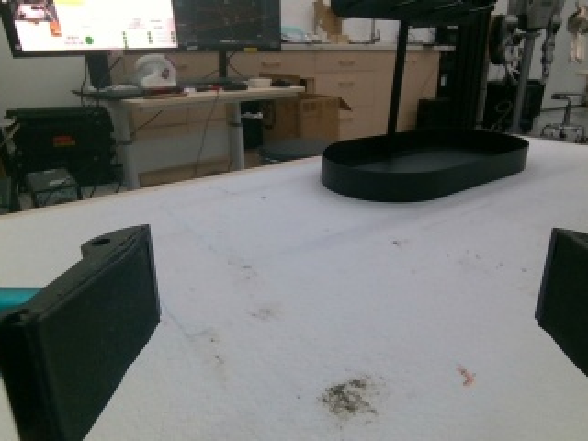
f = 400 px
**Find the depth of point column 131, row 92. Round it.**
approx. 162 centimetres

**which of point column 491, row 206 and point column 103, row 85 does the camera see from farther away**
point column 103, row 85

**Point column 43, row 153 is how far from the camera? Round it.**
approx. 196 centimetres

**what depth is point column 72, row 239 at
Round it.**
approx. 34 centimetres

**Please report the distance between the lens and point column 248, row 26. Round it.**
approx. 173 centimetres

